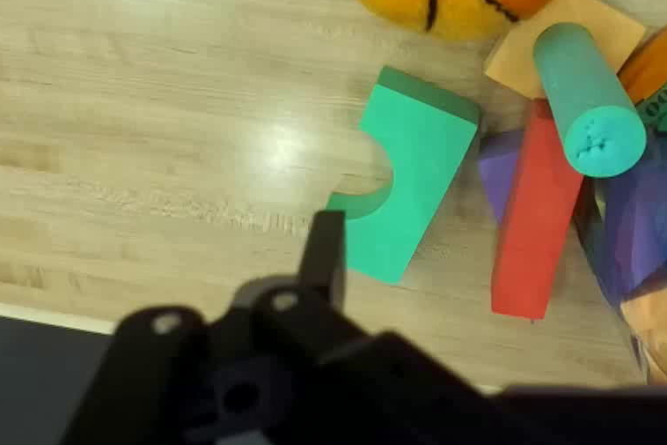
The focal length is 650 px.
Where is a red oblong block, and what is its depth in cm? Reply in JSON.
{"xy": [546, 178], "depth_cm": 40.0}
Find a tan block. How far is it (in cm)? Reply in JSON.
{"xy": [574, 6], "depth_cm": 40.5}
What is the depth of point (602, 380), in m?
0.567
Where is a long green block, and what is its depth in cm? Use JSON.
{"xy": [421, 119], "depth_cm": 43.6}
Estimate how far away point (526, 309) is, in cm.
44.7
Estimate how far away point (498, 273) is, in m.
0.438
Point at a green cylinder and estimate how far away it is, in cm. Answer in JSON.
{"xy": [601, 128], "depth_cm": 30.0}
